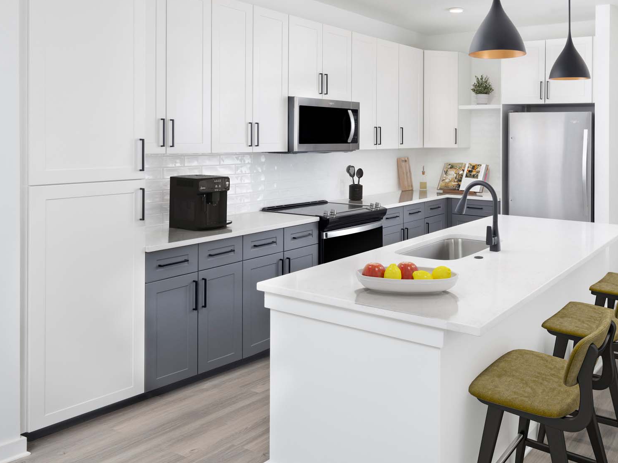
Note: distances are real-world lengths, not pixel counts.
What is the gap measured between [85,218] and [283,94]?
6.46ft

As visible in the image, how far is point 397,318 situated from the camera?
88.0 inches

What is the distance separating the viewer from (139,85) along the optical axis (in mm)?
3509

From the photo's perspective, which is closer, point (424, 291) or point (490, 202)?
point (424, 291)

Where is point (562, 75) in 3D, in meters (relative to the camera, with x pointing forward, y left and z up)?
(3.99, -1.60, 1.00)

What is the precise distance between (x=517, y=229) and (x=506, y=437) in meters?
1.64

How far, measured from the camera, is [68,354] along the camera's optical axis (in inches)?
130

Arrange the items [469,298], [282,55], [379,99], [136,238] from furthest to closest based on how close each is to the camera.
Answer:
[379,99] > [282,55] > [136,238] > [469,298]

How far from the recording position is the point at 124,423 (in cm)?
342

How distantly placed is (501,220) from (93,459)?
293 cm

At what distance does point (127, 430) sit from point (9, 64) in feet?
5.84

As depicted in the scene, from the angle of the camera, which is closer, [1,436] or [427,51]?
[1,436]

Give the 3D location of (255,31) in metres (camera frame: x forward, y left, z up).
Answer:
(4.51, 0.35, 1.36)

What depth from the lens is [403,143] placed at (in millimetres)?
6223

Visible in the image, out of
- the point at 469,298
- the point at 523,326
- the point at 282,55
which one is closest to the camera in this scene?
the point at 469,298

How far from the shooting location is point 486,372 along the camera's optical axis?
2278mm

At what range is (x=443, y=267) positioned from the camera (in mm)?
2440

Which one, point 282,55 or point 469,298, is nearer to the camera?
point 469,298

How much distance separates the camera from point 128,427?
3366 mm

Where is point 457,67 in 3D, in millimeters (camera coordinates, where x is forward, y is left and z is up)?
(6441, -1489, 1648)

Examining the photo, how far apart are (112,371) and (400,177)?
13.3 ft

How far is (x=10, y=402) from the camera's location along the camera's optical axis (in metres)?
3.05

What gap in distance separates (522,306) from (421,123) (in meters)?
4.24
